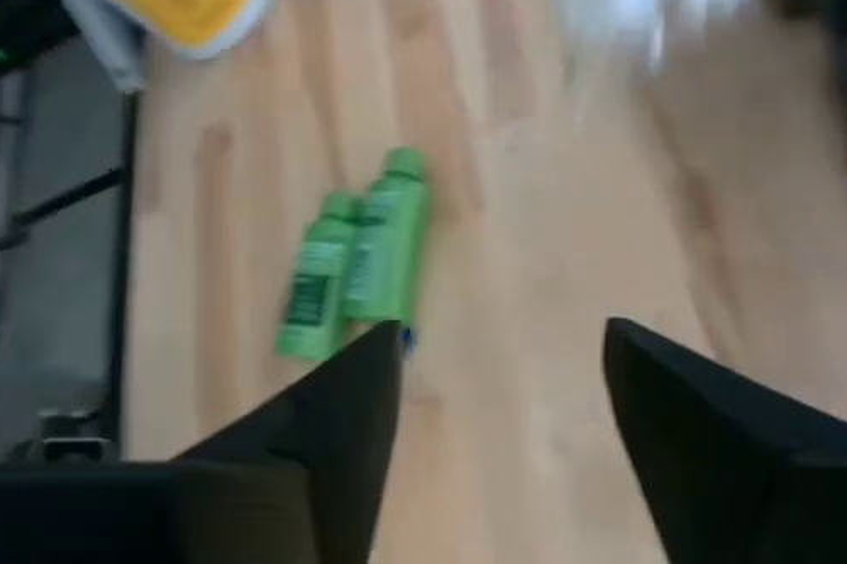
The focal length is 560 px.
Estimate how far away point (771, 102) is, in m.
0.265
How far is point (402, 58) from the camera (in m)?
0.365
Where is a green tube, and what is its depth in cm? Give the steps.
Pixel: (312, 329)
Endpoints: (305, 358), (347, 194)
Size in pixels = √((347 - 305)² + (358 - 194)²) = 169 px
Physical size ≈ 9.5 cm
Distance = focal length × physical size / size in pixels = 560 × 9.5 / 169 = 31.5 cm
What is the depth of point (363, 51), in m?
0.381
